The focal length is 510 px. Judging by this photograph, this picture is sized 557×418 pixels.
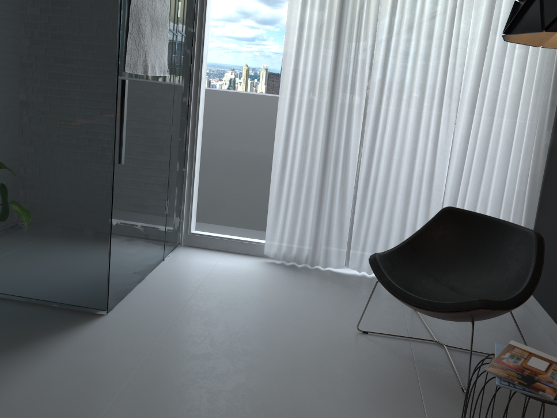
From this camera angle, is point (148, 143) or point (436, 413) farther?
point (148, 143)

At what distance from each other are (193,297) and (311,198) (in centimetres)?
111

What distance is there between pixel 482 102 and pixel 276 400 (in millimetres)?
2307

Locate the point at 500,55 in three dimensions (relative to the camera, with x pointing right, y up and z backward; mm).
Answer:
(1455, 1000, -3239)

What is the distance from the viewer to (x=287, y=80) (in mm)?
3516

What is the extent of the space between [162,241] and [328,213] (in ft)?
3.89

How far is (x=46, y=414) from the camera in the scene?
2.06 metres

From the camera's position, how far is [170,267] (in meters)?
3.55

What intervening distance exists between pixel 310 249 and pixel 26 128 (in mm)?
2060

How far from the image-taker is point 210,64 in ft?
12.0

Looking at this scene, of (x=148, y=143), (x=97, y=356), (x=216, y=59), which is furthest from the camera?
(x=216, y=59)

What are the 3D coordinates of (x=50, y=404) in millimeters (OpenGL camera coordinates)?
(-908, -773, -2113)

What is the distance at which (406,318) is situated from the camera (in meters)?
3.15

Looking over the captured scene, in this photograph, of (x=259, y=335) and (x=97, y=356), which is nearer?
(x=97, y=356)

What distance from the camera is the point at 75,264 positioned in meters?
2.80

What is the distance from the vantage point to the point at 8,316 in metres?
2.73

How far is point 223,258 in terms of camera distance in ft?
12.5

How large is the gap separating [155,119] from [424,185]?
1.88 m

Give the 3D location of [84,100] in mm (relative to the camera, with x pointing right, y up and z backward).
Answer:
(-992, 552, -2567)

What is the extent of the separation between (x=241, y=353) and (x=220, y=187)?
1.58 metres

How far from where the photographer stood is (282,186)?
144 inches

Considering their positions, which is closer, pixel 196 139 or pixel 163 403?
pixel 163 403

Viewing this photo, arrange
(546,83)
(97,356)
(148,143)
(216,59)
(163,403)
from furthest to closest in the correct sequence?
(216,59)
(546,83)
(148,143)
(97,356)
(163,403)
